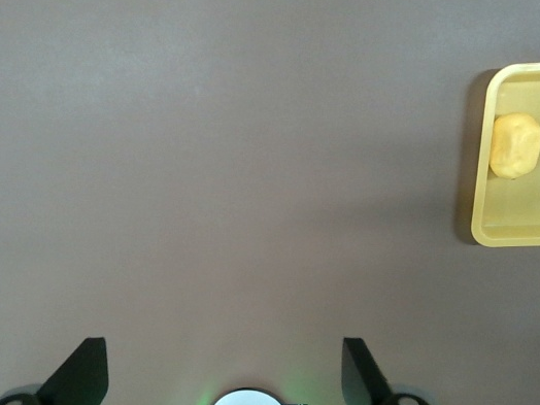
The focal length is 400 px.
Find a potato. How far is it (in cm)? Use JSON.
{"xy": [515, 144], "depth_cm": 53.5}
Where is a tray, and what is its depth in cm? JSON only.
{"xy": [526, 235], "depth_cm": 59.8}
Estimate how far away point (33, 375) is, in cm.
71.3
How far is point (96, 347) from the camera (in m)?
0.14
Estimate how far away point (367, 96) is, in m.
0.57
